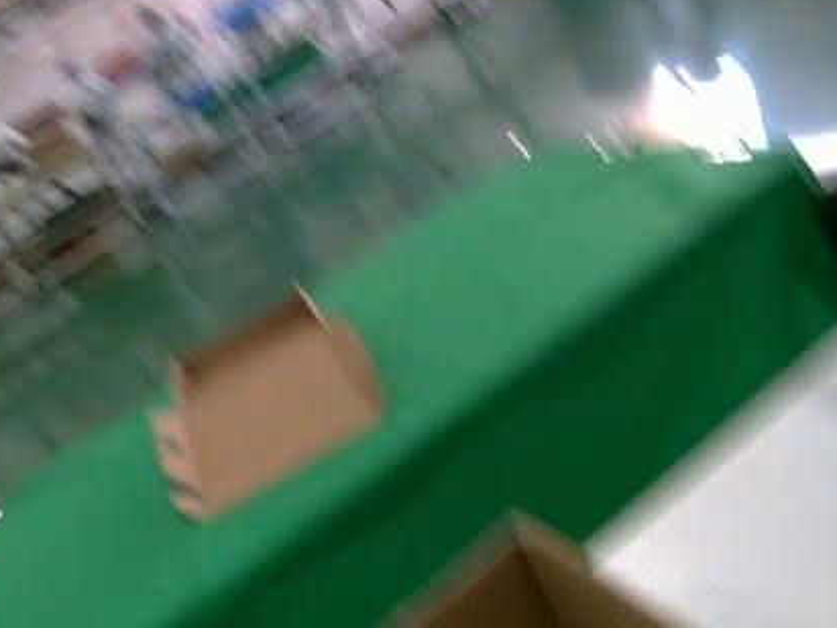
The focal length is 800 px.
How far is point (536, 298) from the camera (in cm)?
100.5
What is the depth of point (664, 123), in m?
3.533
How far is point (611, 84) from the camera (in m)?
4.349
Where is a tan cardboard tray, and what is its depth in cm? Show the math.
Pixel: (267, 402)
Edge pixels: (159, 457), (360, 342)
Apparent size = √((360 - 159)² + (457 - 342)²) = 232 px
True size ≈ 29.8 cm
Depth = focal length × true size / apparent size = 800 × 29.8 / 232 = 102.8 cm
